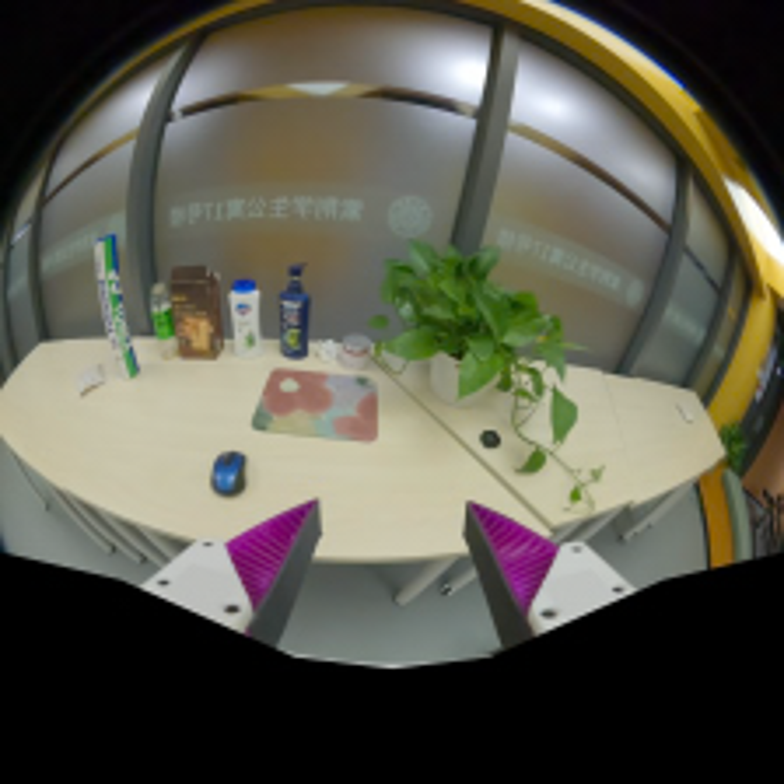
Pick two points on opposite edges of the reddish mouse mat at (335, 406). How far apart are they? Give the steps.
True size ≈ 25.4 cm
Edge pixels: (262, 399), (377, 410)
Apparent size = √((377 − 262)² + (410 − 399)²) = 116 px
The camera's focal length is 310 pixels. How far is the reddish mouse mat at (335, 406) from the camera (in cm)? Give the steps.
Depth = focal length × true size / apparent size = 310 × 25.4 / 116 = 67.9 cm
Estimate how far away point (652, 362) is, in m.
1.189
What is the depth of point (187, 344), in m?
0.663
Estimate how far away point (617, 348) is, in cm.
112.3
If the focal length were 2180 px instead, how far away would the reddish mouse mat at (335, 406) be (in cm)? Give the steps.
Depth = focal length × true size / apparent size = 2180 × 25.4 / 116 = 477.3 cm
